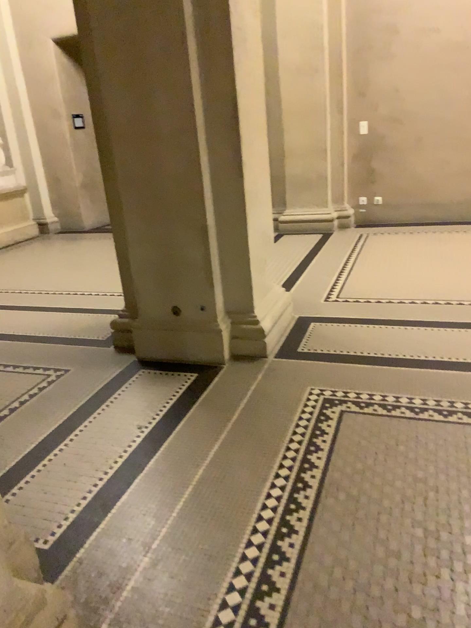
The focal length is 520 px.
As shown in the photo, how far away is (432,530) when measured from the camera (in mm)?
1782

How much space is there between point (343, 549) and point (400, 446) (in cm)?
64

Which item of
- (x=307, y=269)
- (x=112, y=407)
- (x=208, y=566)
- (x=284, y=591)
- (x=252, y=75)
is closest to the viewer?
(x=284, y=591)

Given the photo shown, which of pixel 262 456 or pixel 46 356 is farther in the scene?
pixel 46 356

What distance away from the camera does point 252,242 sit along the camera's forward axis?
3136 millimetres

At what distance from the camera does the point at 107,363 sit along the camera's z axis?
131 inches

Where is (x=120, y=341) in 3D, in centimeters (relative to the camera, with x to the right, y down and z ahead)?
(-77, 18, 348)

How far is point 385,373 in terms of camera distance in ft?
9.38

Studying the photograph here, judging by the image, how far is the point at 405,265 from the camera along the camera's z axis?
15.3 ft

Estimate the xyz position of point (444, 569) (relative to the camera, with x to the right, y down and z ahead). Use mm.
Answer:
(651, 796, 1633)

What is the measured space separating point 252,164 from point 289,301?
1077mm

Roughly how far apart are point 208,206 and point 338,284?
173 centimetres

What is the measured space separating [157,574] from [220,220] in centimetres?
194

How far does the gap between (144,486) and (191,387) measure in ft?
2.67

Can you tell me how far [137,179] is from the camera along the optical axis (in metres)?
2.95

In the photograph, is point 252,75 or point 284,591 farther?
point 252,75

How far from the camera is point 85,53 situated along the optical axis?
3.03 meters

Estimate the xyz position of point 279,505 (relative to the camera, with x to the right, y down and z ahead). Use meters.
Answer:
(0.17, 0.72, 1.95)

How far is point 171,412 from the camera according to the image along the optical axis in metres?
2.65

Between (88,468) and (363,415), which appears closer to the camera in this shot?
(88,468)

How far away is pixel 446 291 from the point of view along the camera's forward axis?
393cm

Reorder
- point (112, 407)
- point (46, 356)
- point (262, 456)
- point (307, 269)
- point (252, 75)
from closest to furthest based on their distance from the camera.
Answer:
point (262, 456)
point (112, 407)
point (252, 75)
point (46, 356)
point (307, 269)

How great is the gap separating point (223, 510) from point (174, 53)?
218cm
